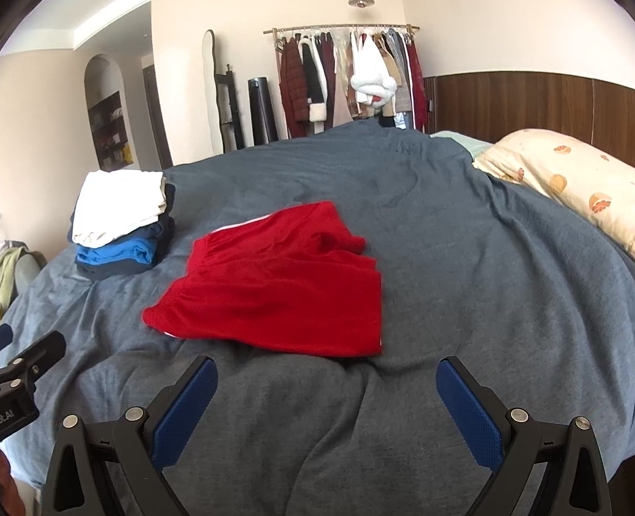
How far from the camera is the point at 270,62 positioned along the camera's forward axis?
4.999ft

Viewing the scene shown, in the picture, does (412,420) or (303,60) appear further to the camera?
(303,60)

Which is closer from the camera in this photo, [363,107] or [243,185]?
[243,185]

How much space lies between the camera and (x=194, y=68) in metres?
1.516

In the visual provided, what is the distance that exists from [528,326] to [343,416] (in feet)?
0.599

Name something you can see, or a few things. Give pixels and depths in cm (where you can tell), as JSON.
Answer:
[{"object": "pillow", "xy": [582, 187]}, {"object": "duvet", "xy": [496, 326], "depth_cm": 20.0}, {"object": "shorts", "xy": [279, 282], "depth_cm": 30.3}]

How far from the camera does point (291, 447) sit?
159 mm

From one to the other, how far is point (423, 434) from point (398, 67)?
177.9 cm

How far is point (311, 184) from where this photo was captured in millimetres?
696

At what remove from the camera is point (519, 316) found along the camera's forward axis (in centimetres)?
19.9

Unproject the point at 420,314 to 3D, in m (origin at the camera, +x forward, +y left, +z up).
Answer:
(0.246, -0.102, -0.055)

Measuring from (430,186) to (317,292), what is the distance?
453 millimetres

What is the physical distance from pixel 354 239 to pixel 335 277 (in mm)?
105

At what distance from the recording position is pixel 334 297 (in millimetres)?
277

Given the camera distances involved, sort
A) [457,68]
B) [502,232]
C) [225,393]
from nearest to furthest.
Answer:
[225,393], [502,232], [457,68]

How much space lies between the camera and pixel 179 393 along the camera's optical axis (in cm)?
7.3

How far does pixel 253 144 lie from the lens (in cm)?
188.9

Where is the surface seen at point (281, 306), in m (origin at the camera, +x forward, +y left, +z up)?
(0.280, 0.038, -0.051)
